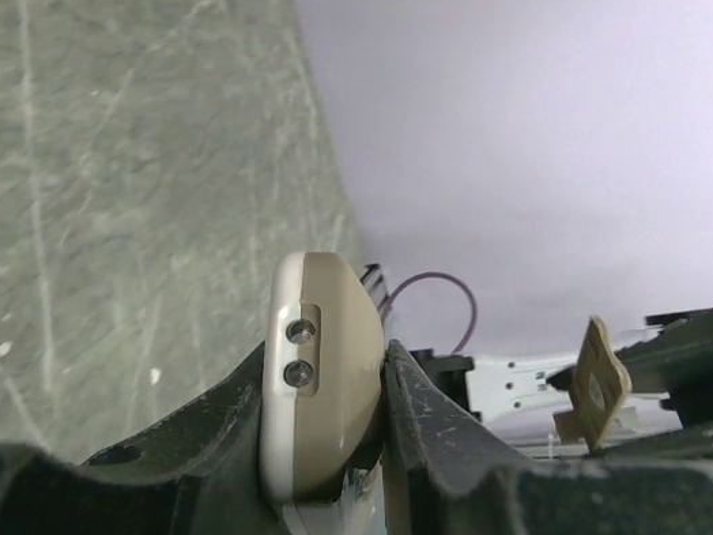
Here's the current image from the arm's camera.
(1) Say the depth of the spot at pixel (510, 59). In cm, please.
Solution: 67.5 centimeters
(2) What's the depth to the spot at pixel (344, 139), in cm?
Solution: 76.3 centimeters
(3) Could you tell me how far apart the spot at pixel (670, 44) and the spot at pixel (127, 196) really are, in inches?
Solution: 22.6 inches
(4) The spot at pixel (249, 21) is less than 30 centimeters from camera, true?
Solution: no
